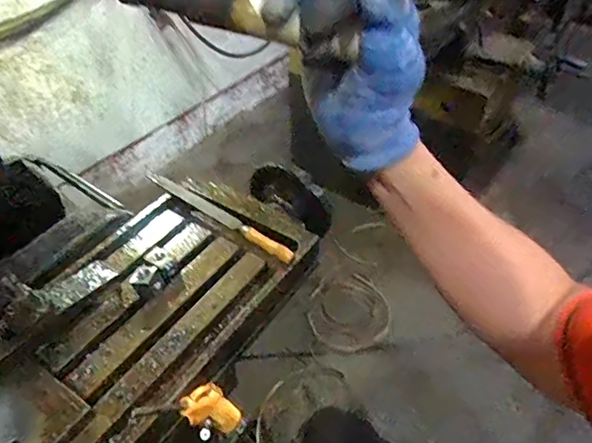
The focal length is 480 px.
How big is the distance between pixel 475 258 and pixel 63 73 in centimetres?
167.4

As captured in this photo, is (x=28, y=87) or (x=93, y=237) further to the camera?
(x=28, y=87)

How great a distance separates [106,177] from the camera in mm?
1976

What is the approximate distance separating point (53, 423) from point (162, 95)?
173.4cm

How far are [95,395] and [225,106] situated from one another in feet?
6.419

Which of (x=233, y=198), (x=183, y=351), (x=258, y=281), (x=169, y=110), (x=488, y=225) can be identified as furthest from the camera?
(x=169, y=110)

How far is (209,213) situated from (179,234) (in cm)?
5.3

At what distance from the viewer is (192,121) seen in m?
2.185

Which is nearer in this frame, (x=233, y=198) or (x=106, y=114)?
(x=233, y=198)

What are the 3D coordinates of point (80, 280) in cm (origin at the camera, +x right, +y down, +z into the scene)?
(-24.8, 6.8, 55.1)

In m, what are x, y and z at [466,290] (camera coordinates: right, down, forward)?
(0.125, 0.051, 0.350)

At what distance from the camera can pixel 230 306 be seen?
56.5cm

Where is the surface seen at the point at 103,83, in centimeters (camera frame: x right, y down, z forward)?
(-71.0, -50.7, 176.2)

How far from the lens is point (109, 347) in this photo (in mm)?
528

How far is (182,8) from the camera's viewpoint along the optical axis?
1.822 m

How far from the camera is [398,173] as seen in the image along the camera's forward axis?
1.034 ft

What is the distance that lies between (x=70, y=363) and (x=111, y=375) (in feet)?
0.153

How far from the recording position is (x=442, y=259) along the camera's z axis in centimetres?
34.6

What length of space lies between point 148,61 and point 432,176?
1792 mm

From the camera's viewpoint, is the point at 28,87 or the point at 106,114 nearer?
the point at 28,87

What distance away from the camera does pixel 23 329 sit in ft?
1.639

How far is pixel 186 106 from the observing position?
212.3 cm

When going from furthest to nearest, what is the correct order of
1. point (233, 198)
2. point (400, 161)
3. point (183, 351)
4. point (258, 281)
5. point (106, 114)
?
1. point (106, 114)
2. point (233, 198)
3. point (258, 281)
4. point (183, 351)
5. point (400, 161)
